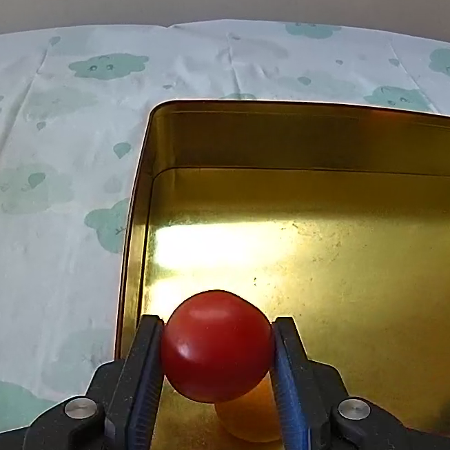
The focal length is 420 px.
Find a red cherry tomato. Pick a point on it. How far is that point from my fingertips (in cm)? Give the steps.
Where the fingertips would meet: pixel (215, 328), depth ~ 13.1 cm
Red cherry tomato: pixel (218, 346), depth ~ 10.2 cm
Forward = object depth - fingertip depth = 10.2 - 13.1 = -2.9 cm
Right of the fingertips ~ 0.1 cm
Down from the fingertips ~ -0.3 cm
Distance = sqrt(forward**2 + right**2 + down**2) = sqrt((-2.9)**2 + 0.1**2 + (-0.3)**2) = 2.9 cm
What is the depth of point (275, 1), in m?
0.49
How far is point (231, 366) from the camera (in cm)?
10.1
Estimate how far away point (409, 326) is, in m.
0.19
